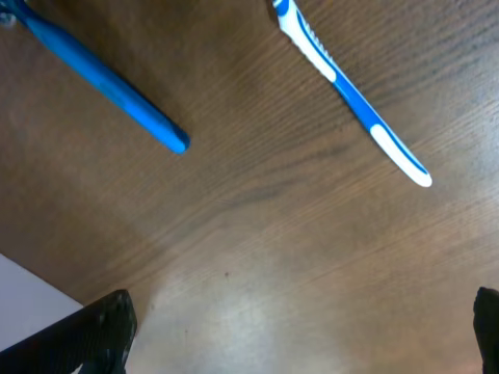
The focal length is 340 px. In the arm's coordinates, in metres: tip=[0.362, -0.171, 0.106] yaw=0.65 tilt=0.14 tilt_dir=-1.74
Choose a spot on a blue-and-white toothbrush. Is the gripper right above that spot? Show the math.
Blue-and-white toothbrush: at (293, 24)
Going straight down, the gripper lands at: (317, 147)
Offset right in the image ~ -0.012 m
Offset up in the image ~ 0.065 m
Image right, in the arm's axes = (cos(yaw), sin(yaw)) = (cos(0.65), sin(0.65)) = (0.796, 0.605)
Image up, in the arm's axes = (-sin(yaw), cos(yaw)) = (-0.605, 0.796)
Move = offset right * image right + offset up * image up = -0.012 * (0.796, 0.605) + 0.065 * (-0.605, 0.796) = (-0.049, 0.044) m
New position = tip + move = (0.362, -0.171) + (-0.049, 0.044) = (0.313, -0.127) m
Distance to move = sqrt((-0.049)**2 + 0.044**2) = 0.066 m
Lined up (within 0.02 m)? 0.066 >= 0.02, so no
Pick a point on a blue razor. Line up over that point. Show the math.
Blue razor: at (117, 86)
Going straight down, the gripper lands at: (317, 147)
Offset right in the image ~ -0.105 m
Offset up in the image ~ 0.034 m
Image right, in the arm's axes = (cos(yaw), sin(yaw)) = (cos(0.65), sin(0.65)) = (0.796, 0.605)
Image up, in the arm's axes = (-sin(yaw), cos(yaw)) = (-0.605, 0.796)
Move = offset right * image right + offset up * image up = -0.105 * (0.796, 0.605) + 0.034 * (-0.605, 0.796) = (-0.104, -0.036) m
New position = tip + move = (0.362, -0.171) + (-0.104, -0.036) = (0.258, -0.207) m
Distance to move = sqrt((-0.104)**2 + (-0.036)**2) = 0.110 m
Already lined up (within 0.02 m)? 0.110 >= 0.02, so no
